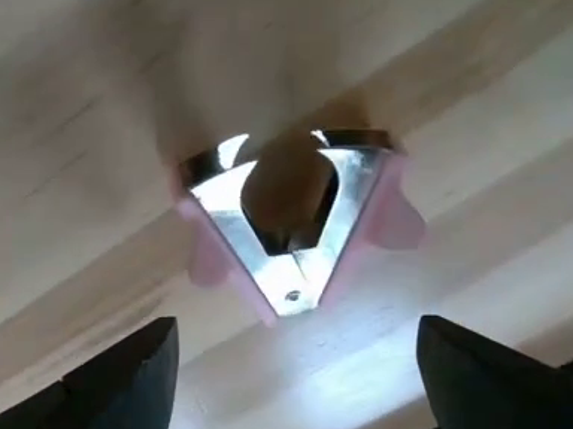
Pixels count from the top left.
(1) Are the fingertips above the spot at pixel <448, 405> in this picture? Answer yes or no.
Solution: Yes.
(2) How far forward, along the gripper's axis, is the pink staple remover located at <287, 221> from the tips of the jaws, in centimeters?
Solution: I'd say 1.6 centimeters.
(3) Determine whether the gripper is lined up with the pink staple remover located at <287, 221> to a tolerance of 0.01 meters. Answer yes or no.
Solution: no
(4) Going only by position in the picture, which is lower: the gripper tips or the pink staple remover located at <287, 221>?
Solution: The gripper tips are lower in the picture.
